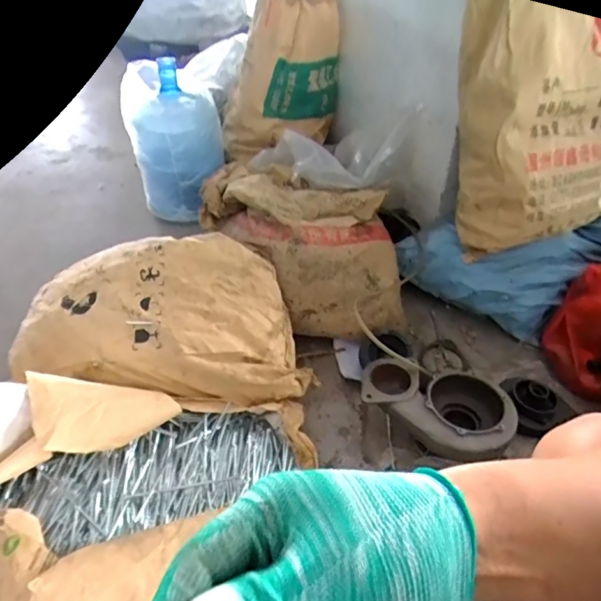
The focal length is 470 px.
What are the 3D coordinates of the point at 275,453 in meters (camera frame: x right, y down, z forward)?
(-0.047, 0.286, 0.875)

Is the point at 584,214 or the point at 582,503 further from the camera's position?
the point at 584,214

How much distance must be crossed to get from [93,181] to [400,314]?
4.174ft

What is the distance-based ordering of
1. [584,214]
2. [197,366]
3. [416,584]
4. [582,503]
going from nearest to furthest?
[416,584] → [582,503] → [197,366] → [584,214]

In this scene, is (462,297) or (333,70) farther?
(333,70)

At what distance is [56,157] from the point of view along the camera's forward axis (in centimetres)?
193.8

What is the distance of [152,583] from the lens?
647mm

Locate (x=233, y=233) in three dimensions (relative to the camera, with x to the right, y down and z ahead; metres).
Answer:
(-0.158, -0.158, 1.107)

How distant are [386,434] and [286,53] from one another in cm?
105.4

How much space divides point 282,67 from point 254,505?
4.462ft

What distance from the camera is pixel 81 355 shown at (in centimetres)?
87.1

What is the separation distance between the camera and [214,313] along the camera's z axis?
2.978 ft

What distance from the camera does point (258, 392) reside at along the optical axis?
893 mm

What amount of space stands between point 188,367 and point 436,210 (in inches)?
30.51

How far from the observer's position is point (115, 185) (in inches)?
66.26

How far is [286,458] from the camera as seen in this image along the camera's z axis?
33.93 inches

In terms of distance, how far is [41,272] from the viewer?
1290 mm

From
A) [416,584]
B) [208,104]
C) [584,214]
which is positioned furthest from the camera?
[208,104]

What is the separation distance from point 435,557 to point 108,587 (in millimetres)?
606

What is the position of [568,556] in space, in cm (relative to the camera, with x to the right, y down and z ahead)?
(13.2, 12.6, 23.0)

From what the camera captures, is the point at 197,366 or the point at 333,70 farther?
the point at 333,70

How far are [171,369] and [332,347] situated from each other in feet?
1.30

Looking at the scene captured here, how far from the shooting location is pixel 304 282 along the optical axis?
1019 mm
